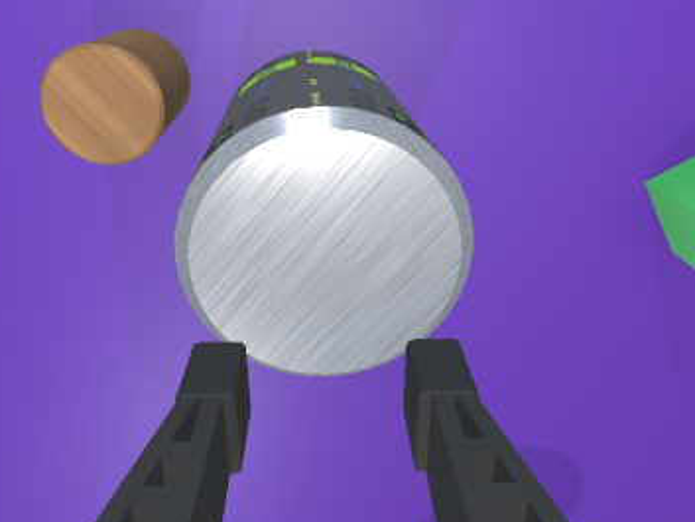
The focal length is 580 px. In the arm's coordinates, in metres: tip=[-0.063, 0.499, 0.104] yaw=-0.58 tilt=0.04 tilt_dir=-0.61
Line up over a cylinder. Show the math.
Cylinder: at (115, 95)
Where the gripper would land: (321, 305)
Gap right in the image ~ -0.062 m
Gap up in the image ~ 0.043 m
Image right, in the arm's axes = (cos(yaw), sin(yaw)) = (cos(-0.58), sin(-0.58)) = (0.836, -0.548)
Image up, in the arm's axes = (-sin(yaw), cos(yaw)) = (0.548, 0.836)
Move = gap right * image right + gap up * image up = -0.062 * (0.836, -0.548) + 0.043 * (0.548, 0.836) = (-0.028, 0.070) m
Target = tip + move = (-0.063, 0.499) + (-0.028, 0.070) = (-0.091, 0.569) m
Length of the move = sqrt((-0.028)**2 + 0.070**2) = 0.075 m
Lined up already (within 0.02 m)? 0.075 >= 0.02, so no
